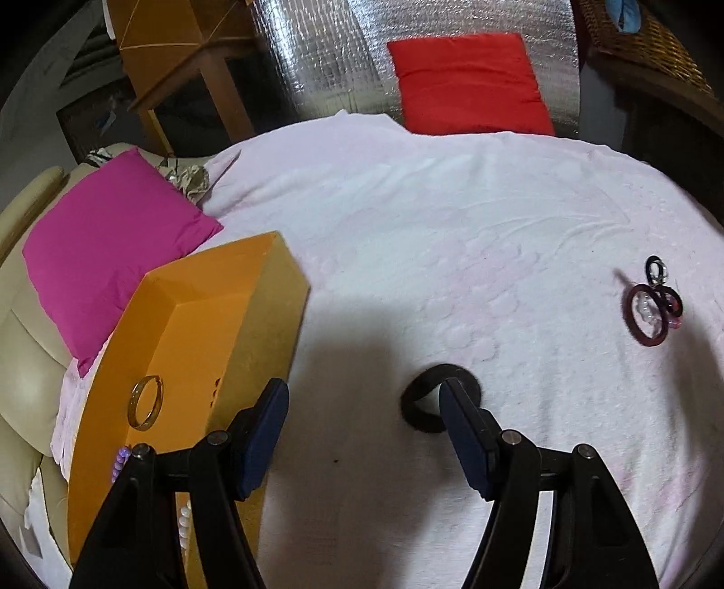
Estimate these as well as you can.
- Estimate depth: the surface at <423, 506>.
- 118 millimeters
- distance camera the surface at <509, 156>
- 340 millimeters
- which of the surface at <275, 493> and the surface at <160, 283> does the camera see from farther away
- the surface at <160, 283>
- How much distance lies between the surface at <275, 493> and the surface at <423, 506>, point to point?
- 90 millimeters
- Distance of the surface at <554, 239> from the lens?
- 205 millimeters
- Now find how far the surface at <586, 373> is from the surface at <554, 239>.
- 133 millimeters
